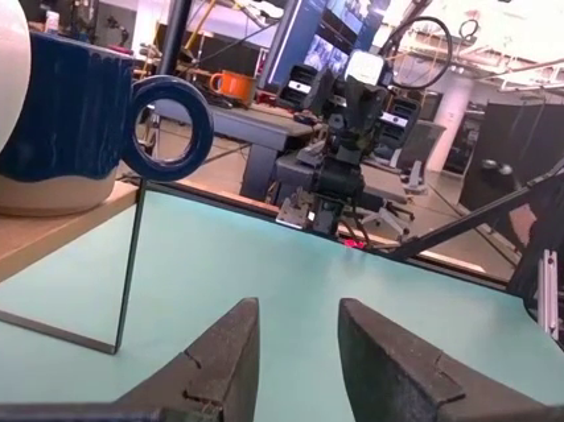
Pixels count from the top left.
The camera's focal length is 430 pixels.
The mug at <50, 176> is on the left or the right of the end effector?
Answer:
left
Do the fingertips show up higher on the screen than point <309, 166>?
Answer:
no
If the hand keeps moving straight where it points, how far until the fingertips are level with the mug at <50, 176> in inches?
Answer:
4.5
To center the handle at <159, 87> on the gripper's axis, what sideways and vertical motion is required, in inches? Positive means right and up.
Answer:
(-2.8, 2.2)
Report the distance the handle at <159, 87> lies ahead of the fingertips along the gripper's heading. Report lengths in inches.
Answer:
6.8
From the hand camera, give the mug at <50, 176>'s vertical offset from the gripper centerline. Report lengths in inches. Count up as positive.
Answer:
0.5
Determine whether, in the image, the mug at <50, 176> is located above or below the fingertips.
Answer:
above
